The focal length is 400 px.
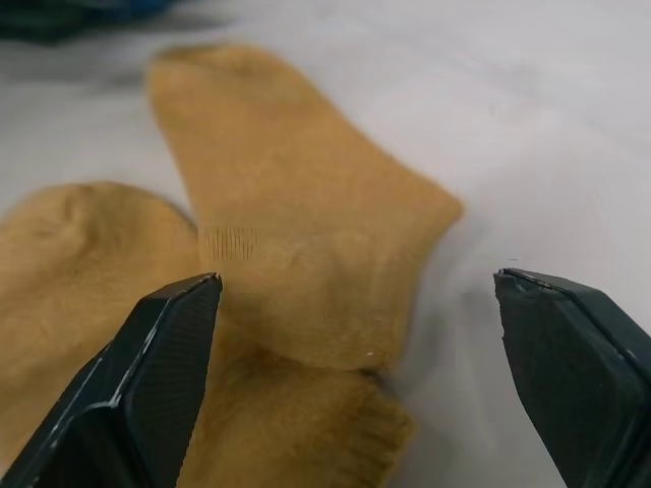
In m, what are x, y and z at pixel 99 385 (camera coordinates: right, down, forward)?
(-0.033, 0.021, 0.059)

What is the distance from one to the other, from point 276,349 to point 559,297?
0.218 feet

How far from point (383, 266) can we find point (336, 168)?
4.6 cm

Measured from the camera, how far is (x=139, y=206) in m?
0.134

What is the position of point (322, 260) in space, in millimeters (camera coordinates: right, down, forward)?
(1, 5, 112)

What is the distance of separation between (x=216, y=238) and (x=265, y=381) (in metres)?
0.044

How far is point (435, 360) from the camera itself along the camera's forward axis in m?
0.110

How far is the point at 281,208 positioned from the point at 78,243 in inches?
2.41

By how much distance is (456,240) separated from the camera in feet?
0.454

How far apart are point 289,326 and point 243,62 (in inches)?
5.17

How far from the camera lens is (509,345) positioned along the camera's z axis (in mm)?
91

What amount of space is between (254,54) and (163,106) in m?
0.066

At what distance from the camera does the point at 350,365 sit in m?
0.105

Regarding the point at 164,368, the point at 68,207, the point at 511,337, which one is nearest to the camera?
the point at 164,368

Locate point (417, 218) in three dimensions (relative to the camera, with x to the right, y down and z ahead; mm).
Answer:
(32, -9, 132)

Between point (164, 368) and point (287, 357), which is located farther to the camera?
point (287, 357)

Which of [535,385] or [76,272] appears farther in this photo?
[76,272]

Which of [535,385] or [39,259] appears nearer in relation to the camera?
[535,385]

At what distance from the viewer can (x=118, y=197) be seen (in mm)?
136

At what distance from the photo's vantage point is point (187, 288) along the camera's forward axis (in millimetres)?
83

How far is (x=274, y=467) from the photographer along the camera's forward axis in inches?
3.62

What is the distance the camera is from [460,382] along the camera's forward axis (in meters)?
0.107

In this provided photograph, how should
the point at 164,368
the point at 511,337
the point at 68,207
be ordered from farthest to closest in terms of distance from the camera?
the point at 68,207 > the point at 511,337 > the point at 164,368
